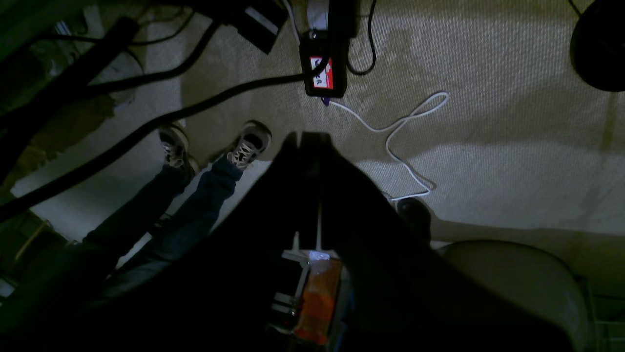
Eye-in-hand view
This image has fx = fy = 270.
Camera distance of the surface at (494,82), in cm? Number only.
61.7
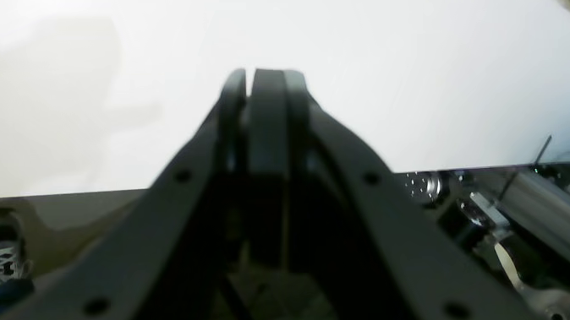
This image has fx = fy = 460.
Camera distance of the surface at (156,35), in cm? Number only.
22.8
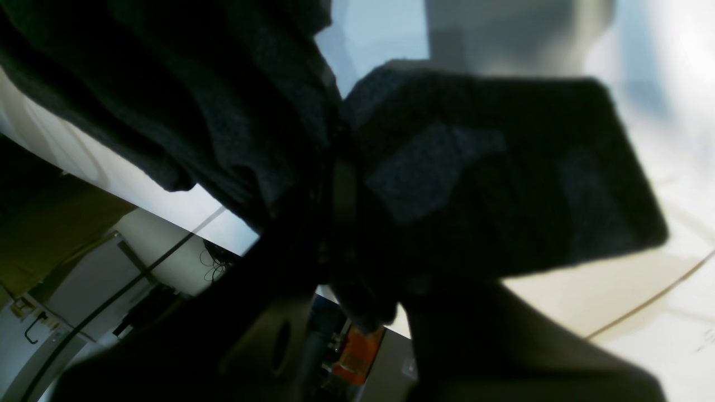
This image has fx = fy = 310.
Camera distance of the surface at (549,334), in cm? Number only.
5.4
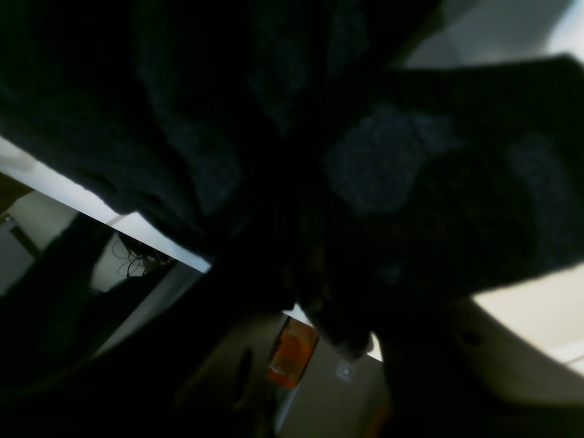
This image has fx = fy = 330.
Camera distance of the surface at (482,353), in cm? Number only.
5.2
